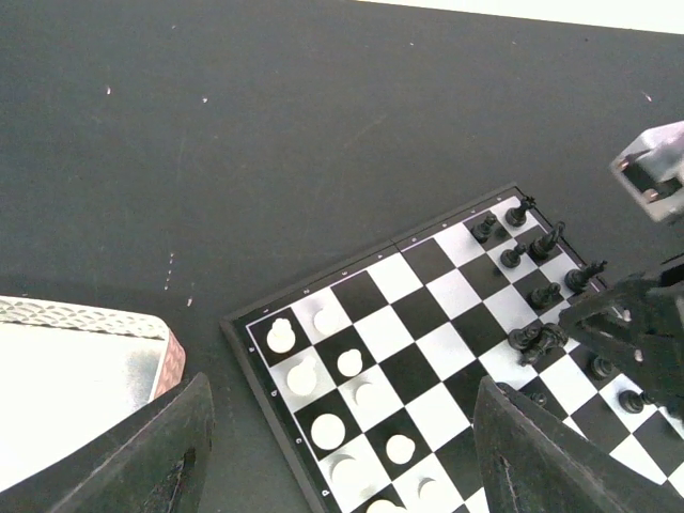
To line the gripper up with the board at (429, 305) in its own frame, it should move 59 mm to the right and 90 mm down.
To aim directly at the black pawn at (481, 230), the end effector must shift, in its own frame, down.
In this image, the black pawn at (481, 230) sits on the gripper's right.
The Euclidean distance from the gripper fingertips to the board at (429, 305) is 218 mm.
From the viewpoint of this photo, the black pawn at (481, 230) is 336 mm away.
